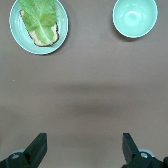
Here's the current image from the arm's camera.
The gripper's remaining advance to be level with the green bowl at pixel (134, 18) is 30.8 centimetres.
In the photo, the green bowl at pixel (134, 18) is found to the right of the gripper.
